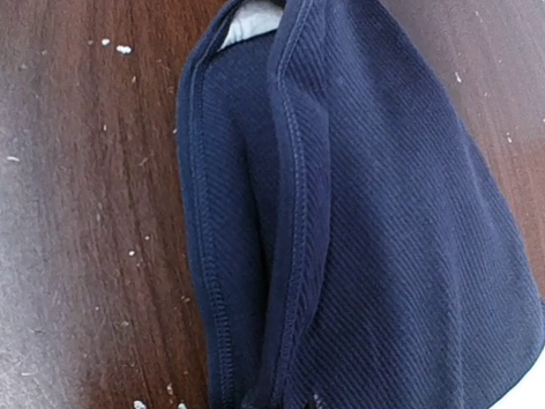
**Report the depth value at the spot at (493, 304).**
14.1 centimetres

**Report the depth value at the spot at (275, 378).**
10.6 centimetres

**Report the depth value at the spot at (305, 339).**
11.6 centimetres

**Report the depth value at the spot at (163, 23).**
12.7 centimetres

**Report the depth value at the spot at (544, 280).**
18.8 centimetres

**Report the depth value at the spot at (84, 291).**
10.3 centimetres

